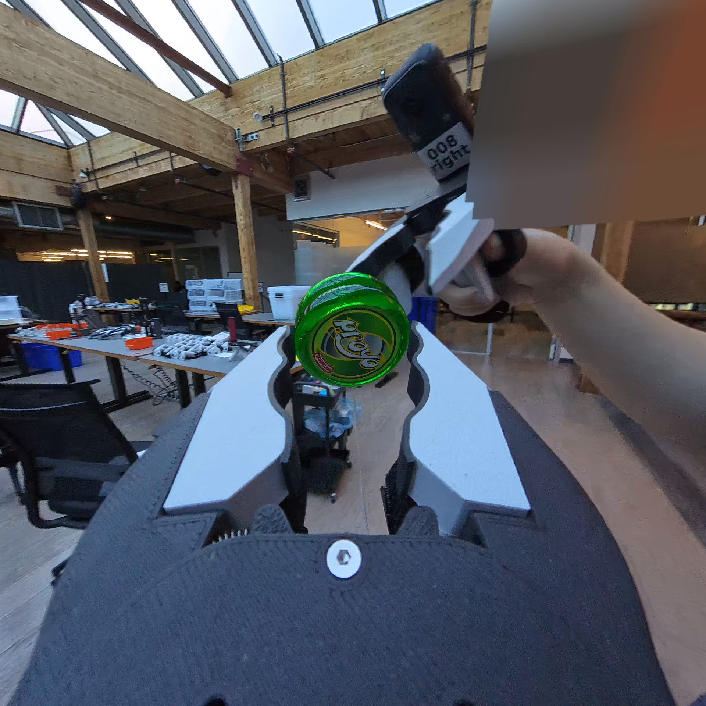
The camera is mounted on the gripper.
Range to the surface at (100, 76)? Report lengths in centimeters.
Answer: around 293.5 centimeters
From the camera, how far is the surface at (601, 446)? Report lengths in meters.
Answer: around 2.270 meters
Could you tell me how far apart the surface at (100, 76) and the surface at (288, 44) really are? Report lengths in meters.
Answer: around 2.371 meters
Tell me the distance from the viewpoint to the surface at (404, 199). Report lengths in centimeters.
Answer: around 487.3 centimeters
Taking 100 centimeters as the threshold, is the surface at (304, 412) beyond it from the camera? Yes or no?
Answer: yes
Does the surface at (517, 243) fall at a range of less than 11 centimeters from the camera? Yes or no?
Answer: no
